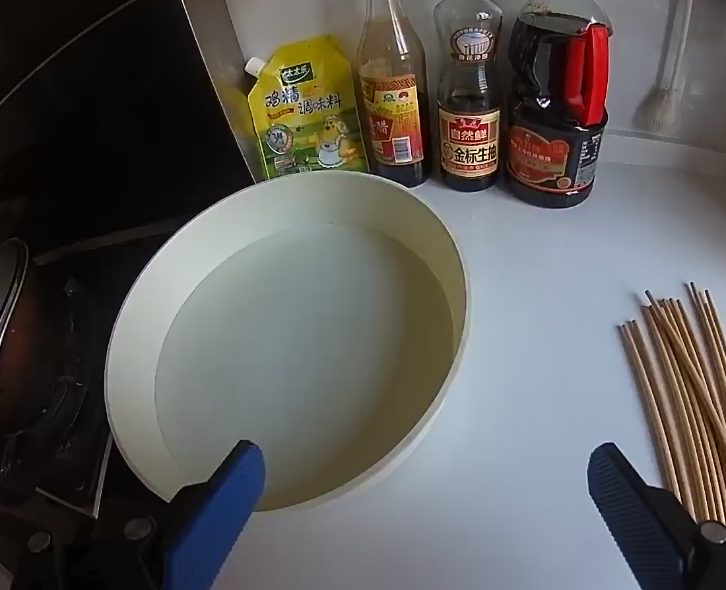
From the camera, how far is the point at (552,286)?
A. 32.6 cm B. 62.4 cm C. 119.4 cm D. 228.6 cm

A. 32.6 cm

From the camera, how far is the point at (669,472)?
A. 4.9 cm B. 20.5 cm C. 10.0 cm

B. 20.5 cm

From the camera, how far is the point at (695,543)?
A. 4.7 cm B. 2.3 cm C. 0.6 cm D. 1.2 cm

A. 4.7 cm

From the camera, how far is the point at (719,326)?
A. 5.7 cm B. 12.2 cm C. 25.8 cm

C. 25.8 cm

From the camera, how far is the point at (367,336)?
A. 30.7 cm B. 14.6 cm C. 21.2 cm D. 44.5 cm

A. 30.7 cm

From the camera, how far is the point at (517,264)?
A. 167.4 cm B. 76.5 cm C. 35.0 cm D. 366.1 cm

C. 35.0 cm

